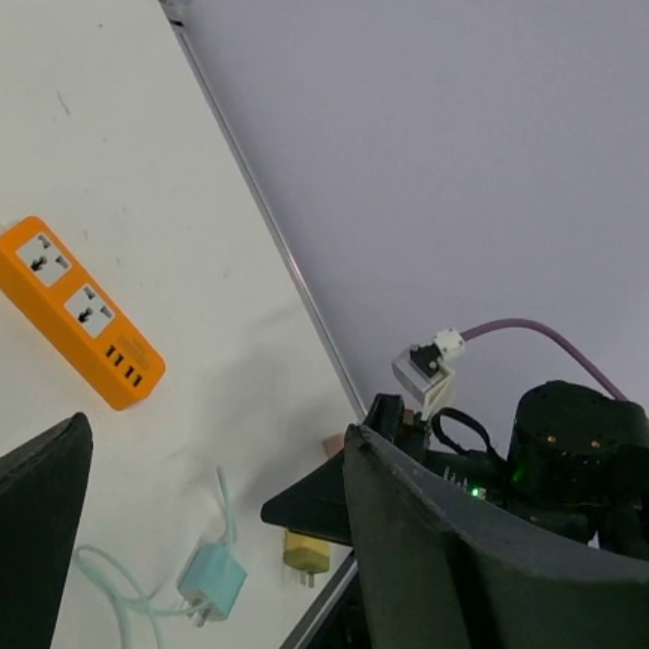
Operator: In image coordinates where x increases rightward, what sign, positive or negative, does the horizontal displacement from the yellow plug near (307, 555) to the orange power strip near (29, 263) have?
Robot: Negative.
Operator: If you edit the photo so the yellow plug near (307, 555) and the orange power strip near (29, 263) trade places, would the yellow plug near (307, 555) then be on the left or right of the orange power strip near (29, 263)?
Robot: Left.
